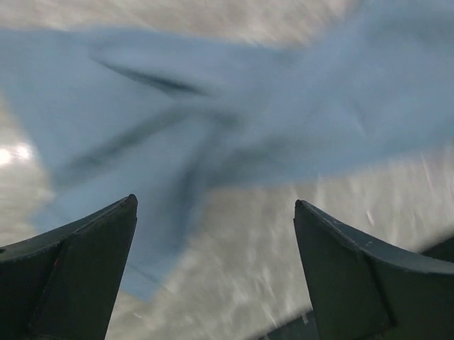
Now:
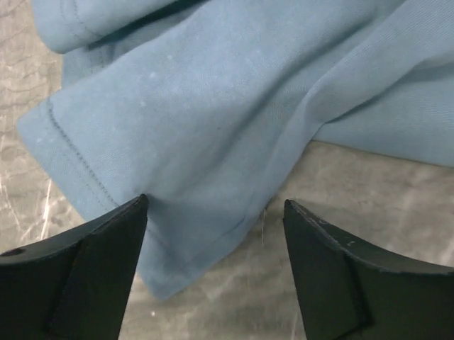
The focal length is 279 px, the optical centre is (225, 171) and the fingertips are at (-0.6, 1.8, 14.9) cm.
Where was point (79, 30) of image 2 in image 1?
[73, 158]
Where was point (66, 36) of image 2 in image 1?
[64, 165]
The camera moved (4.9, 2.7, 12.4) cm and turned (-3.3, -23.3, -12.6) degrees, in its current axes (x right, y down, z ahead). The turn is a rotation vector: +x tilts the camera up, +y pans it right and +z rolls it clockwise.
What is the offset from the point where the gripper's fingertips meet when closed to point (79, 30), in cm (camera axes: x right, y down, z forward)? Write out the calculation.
In image 1: (73, 158)
Lens distortion: small
With the camera's turn undone = (73, 158) rotated by (3.3, 23.3, 12.6) degrees = (205, 127)
Disparity in x = 205 − 79 = 126 px
Pixels from centre = 205 − 225 = -20 px
Depth = (focal length × move right − pixels from centre × move ahead) ÷ disparity = (279 × 4.9 − (-20) × 12.4) ÷ 126 = (1367.1 − (-248)) ÷ 126 = 1615.1 ÷ 126 = 12.8 cm
Right of the camera ≈ -6.8 cm
Down from the camera ≈ -6.5 cm
Offset = (right, down, depth) − fingertips = (-6.8, -6.5, 12.8) − (-0.6, 1.8, 14.9) = (-6.2, -8.3, -2.1) cm
Between the fingers? no
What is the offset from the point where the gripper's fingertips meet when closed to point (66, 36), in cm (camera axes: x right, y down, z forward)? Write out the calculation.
In image 1: (64, 165)
Lens distortion: small
With the camera's turn undone = (64, 165) rotated by (3.3, 23.3, 12.6) degrees = (197, 131)
Disparity in x = 197 − 66 = 131 px
Pixels from centre = 197 − 225 = -28 px
Depth = (focal length × move right − pixels from centre × move ahead) ÷ disparity = (279 × 4.9 − (-28) × 12.4) ÷ 131 = (1367.1 − (-347.2)) ÷ 131 = 1714.3 ÷ 131 = 13.1 cm
Right of the camera ≈ -7.6 cm
Down from the camera ≈ -6.5 cm
Offset = (right, down, depth) − fingertips = (-7.6, -6.5, 13.1) − (-0.6, 1.8, 14.9) = (-7.0, -8.3, -1.8) cm
Between the fingers? no
